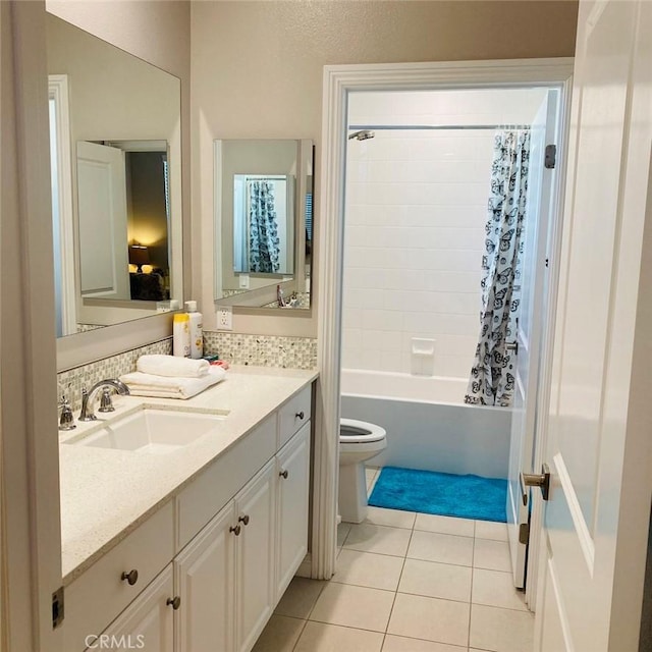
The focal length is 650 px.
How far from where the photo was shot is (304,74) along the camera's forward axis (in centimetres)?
263

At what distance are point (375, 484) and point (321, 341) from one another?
149 cm

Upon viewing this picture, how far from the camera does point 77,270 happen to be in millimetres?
2135

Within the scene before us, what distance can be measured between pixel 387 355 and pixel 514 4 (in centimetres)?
271

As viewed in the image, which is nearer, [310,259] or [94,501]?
[94,501]

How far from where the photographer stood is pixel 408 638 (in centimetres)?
246

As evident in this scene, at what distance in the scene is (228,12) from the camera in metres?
2.66

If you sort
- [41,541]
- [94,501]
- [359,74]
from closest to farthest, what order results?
[41,541] < [94,501] < [359,74]

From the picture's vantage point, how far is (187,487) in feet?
5.21

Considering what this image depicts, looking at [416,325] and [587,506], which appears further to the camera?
[416,325]

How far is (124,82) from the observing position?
2.31 m

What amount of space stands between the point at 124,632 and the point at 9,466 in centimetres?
72

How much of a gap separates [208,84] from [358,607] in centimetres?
224

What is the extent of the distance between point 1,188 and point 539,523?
8.10 feet

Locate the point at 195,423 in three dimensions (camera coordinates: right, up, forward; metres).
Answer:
(-0.43, -0.32, 2.13)

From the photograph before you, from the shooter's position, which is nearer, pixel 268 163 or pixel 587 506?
pixel 587 506

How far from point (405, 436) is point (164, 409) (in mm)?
2270

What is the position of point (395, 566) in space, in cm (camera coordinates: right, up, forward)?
(32, -110, 298)

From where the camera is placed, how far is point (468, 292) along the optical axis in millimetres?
4535

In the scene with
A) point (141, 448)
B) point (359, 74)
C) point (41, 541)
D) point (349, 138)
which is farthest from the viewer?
point (349, 138)

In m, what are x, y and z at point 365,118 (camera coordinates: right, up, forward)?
(0.27, 1.40, 4.43)

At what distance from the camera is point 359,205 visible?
4664mm

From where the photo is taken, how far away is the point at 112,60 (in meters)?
2.23
